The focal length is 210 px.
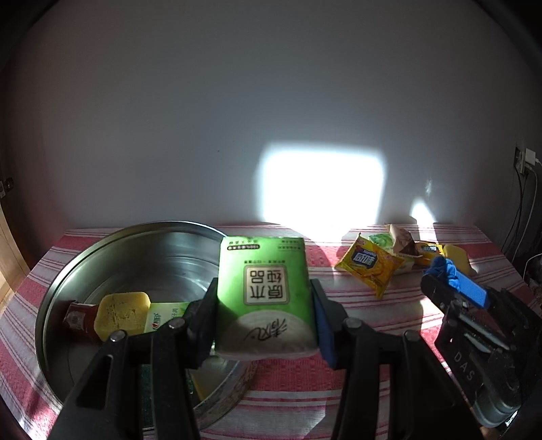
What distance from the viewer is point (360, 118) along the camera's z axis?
0.27 m

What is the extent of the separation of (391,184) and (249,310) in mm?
361

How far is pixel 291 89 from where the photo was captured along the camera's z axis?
0.836ft

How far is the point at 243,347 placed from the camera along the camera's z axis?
8.1 centimetres

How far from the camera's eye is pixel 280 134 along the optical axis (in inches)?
11.61

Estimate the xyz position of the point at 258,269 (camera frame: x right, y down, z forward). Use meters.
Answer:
(-0.003, 0.019, 0.099)

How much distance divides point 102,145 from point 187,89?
21.2 cm

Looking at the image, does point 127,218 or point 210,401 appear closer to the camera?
point 210,401

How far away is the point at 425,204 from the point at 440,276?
32.2 centimetres

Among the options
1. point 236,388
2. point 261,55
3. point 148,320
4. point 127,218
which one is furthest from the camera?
point 127,218

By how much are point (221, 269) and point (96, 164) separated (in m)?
0.42

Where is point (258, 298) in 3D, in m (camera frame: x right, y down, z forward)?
(-0.003, 0.031, 0.091)

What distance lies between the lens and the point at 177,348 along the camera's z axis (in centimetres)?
6.3

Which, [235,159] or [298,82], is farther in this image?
[235,159]

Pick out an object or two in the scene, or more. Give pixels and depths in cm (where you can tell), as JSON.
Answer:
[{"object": "carton", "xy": [163, 313], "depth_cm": 17.1}, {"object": "tin", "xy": [136, 237], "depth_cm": 25.6}, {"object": "sponge", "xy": [120, 313], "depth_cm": 16.6}, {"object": "tissue pack", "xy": [266, 298], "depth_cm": 9.1}, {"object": "small packet", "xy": [76, 316]}]

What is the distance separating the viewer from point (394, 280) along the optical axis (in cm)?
24.1

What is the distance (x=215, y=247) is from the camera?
0.808ft

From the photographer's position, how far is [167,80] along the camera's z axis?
24.1 cm
